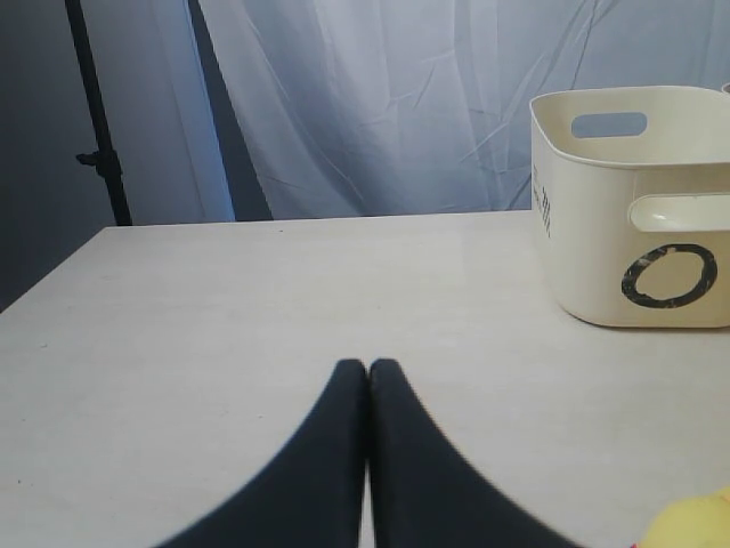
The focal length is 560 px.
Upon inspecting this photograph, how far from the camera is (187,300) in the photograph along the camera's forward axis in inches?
21.96

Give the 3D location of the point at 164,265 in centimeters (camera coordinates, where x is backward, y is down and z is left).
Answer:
(-63.5, 1.9, 22.3)

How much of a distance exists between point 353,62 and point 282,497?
2.565 ft

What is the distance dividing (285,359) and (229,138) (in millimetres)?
634

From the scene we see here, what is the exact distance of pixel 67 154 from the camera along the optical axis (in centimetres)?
92.3

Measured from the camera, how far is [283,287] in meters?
0.566

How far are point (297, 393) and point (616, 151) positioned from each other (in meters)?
0.423

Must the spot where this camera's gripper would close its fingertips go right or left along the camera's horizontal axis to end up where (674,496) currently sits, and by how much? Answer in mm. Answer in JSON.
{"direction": "right", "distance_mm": 173}

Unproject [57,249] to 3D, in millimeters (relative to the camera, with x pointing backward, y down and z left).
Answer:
(-1026, 1, 553)

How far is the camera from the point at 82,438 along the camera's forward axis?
399mm

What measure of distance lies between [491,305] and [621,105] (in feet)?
0.856

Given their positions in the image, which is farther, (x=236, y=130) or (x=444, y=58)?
(x=236, y=130)

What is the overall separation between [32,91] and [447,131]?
0.664 meters

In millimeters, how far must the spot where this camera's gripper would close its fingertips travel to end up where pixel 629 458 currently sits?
291

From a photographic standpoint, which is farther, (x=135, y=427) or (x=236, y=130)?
(x=236, y=130)

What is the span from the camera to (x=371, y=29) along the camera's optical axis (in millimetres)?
764

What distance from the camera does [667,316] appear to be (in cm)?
43.5

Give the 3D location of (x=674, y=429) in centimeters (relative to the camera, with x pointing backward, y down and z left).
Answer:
(-36.1, 11.5, -19.8)

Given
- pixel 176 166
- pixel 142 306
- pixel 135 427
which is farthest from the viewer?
pixel 176 166

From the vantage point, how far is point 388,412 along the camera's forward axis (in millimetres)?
92

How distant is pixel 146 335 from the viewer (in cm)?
51.0

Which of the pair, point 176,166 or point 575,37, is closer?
point 575,37

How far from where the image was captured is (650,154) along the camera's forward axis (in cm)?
59.8

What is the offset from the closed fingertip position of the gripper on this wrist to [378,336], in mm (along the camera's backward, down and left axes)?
(-358, 43, -11)

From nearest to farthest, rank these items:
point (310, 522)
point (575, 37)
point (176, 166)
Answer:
point (310, 522), point (575, 37), point (176, 166)

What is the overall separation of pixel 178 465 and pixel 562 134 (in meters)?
0.478

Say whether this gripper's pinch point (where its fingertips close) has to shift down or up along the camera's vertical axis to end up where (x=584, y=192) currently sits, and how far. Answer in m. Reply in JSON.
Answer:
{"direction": "up", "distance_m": 0.073}
